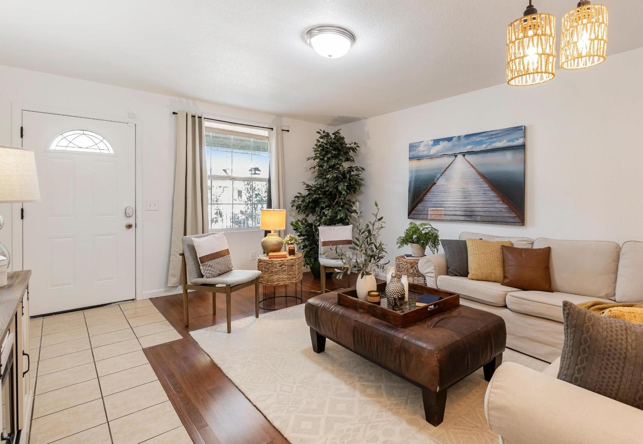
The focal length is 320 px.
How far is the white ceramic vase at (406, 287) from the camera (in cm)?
230.1
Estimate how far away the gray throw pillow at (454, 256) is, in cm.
329.3
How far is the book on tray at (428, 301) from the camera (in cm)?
231.1
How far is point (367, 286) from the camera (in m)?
2.42
